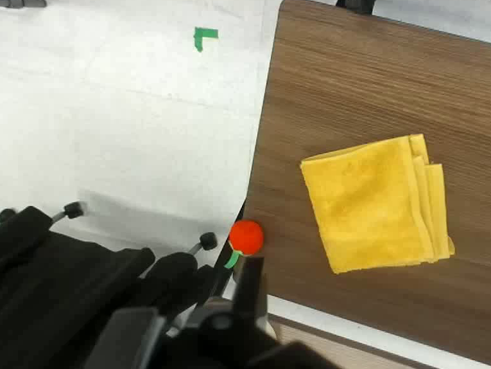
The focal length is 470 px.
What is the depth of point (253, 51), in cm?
133.4
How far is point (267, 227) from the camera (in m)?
0.737
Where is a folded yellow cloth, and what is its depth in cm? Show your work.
Pixel: (377, 206)
Edges: (316, 220), (445, 193)
Size in pixels = sqrt((445 - 316)^2 + (220 - 193)^2) = 132 px
Physical size: about 19.1 cm
Distance = focal length * physical size / size in pixels = 470 * 19.1 / 132 = 68.0 cm
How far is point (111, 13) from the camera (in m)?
1.384
